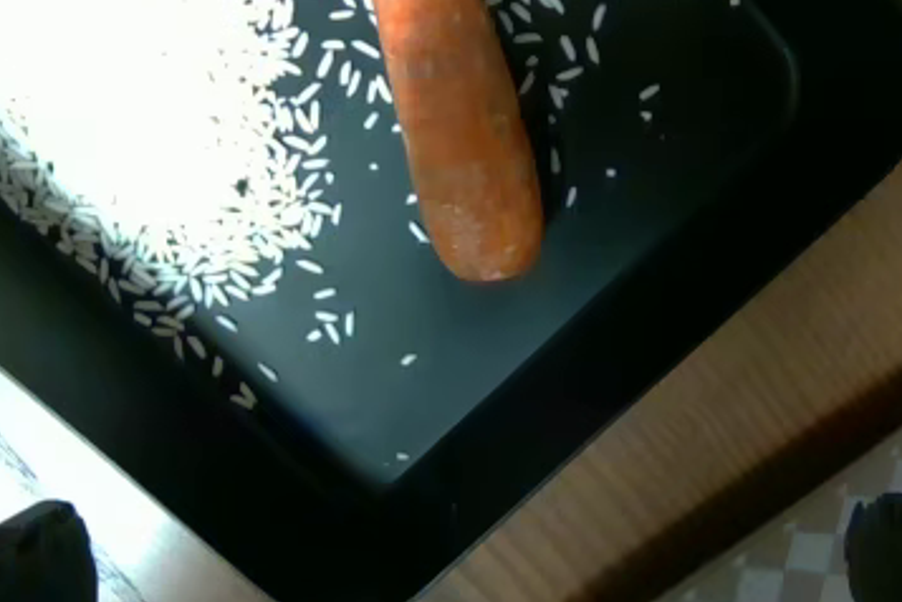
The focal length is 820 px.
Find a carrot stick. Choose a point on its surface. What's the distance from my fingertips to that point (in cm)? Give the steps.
Where the fingertips would meet: at (457, 543), depth ≈ 9.5 cm
Carrot stick: at (473, 173), depth ≈ 18.2 cm
Ahead = object depth − fingertip depth = 18.2 − 9.5 = 8.7 cm
Right of the fingertips ≈ 0.3 cm
Down from the fingertips ≈ -5.1 cm
Total distance = √(ahead² + right² + down²) = √(8.7² + 0.3² + (-5.1)²) = 10.1 cm
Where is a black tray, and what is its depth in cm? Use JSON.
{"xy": [261, 486], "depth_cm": 20.7}
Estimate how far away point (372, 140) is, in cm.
20.2
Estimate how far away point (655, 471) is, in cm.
22.9
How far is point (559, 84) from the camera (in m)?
0.202
